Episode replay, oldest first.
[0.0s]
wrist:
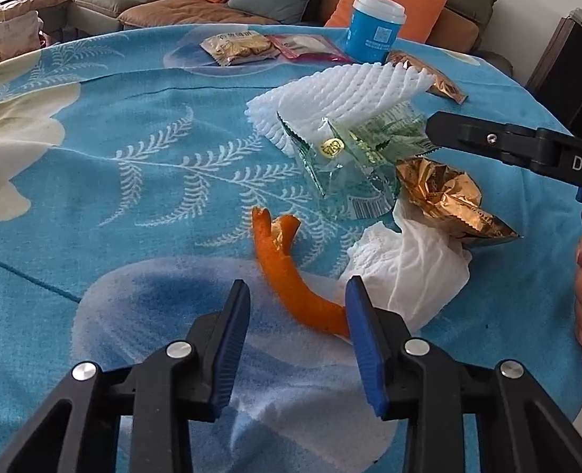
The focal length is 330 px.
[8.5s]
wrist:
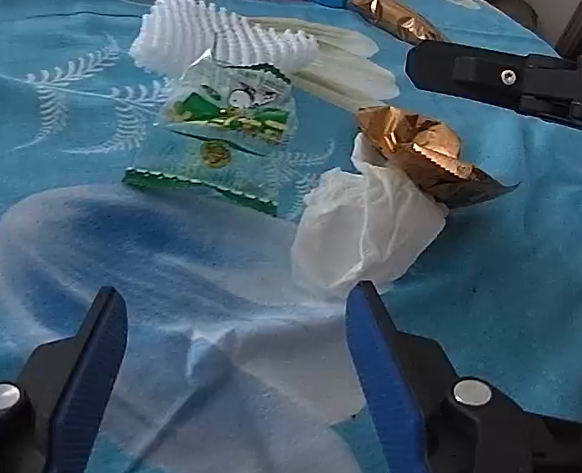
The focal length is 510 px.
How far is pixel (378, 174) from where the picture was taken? 20.7 cm
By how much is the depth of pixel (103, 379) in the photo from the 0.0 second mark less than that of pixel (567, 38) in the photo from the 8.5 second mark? 126.4 cm
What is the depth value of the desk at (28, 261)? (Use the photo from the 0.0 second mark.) 11.7 cm
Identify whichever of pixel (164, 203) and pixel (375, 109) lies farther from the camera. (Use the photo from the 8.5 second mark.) pixel (375, 109)
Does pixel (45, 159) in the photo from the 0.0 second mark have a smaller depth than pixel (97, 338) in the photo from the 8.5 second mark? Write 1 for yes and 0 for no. 0
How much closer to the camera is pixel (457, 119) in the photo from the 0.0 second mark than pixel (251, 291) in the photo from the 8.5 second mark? 4.0 cm
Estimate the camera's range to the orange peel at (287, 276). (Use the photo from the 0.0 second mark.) 13.9 cm
